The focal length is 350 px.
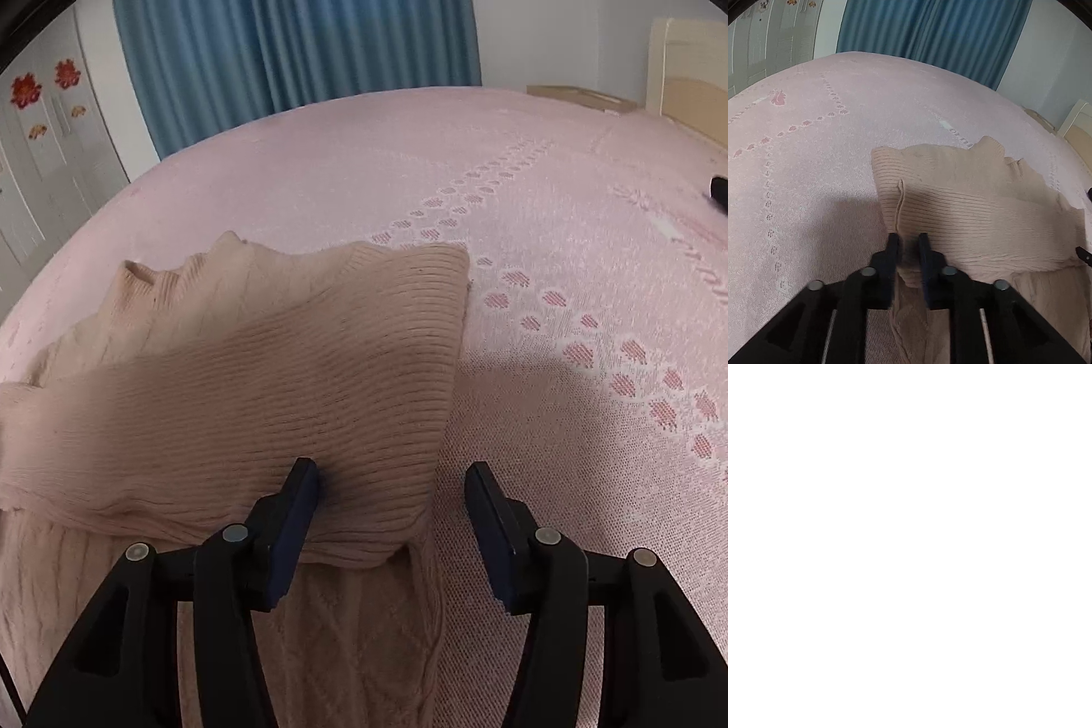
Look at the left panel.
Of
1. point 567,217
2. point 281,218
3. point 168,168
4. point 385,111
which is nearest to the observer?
point 567,217

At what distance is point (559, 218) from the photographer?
21.6 centimetres

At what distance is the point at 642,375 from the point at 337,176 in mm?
337

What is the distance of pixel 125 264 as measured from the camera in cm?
23.7

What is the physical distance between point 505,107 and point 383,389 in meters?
0.772

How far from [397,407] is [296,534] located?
0.056m

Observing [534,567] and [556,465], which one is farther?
[556,465]

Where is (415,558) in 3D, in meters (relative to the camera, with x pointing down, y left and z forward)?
(0.062, -0.016, 0.097)

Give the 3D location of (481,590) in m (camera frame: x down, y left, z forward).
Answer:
(0.072, -0.036, 0.088)

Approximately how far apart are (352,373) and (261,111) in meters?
1.981

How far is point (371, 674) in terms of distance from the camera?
75mm

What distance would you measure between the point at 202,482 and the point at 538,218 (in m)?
0.267

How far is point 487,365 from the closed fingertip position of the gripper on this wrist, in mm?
63

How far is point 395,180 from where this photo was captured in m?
0.299

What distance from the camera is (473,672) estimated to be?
0.070m

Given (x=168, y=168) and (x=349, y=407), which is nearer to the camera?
(x=349, y=407)

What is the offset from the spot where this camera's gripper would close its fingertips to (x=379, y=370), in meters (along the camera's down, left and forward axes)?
(-0.040, 0.005, 0.004)

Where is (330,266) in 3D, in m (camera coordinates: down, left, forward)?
(-0.056, 0.020, 0.193)

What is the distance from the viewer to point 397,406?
4.76 inches

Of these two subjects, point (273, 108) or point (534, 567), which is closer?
point (534, 567)

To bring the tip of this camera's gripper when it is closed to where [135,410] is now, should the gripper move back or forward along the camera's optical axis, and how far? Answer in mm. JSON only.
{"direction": "forward", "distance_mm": 26}

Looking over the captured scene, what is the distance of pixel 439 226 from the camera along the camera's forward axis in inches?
8.92

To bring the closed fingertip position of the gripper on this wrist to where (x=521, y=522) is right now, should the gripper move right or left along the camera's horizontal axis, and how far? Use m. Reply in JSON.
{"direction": "right", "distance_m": 0.028}

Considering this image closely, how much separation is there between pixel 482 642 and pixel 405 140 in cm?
50.7

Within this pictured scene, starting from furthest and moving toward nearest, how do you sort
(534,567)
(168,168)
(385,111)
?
1. (168,168)
2. (385,111)
3. (534,567)

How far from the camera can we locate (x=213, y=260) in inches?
8.85

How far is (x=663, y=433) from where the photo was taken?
103 millimetres
